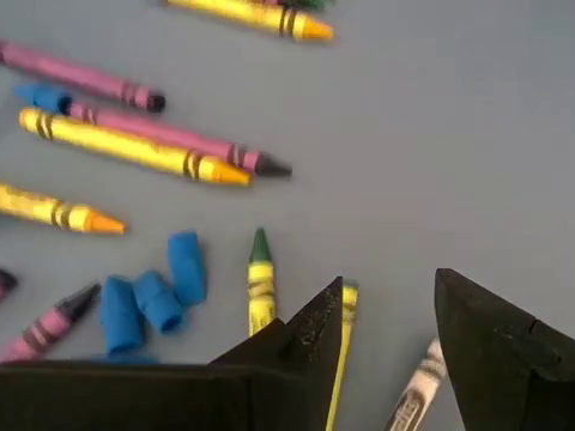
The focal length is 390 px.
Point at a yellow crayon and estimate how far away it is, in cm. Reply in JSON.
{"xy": [185, 162], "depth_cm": 14.5}
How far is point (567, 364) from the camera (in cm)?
5.8
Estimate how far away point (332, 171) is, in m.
0.154
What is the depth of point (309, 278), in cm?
13.9
